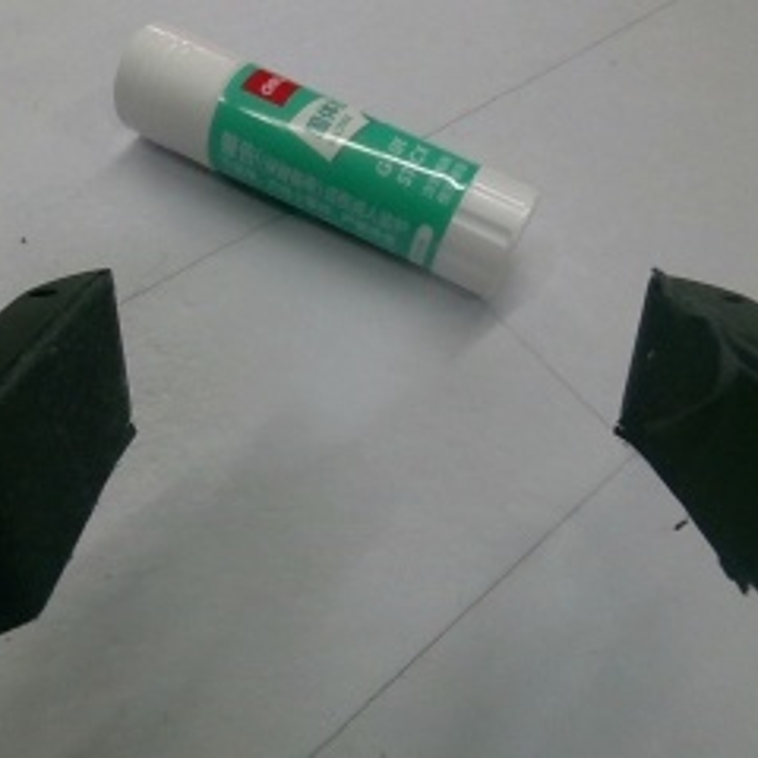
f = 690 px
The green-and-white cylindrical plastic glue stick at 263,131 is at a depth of 15 centimetres.
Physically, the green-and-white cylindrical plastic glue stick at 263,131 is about 9 centimetres in length.
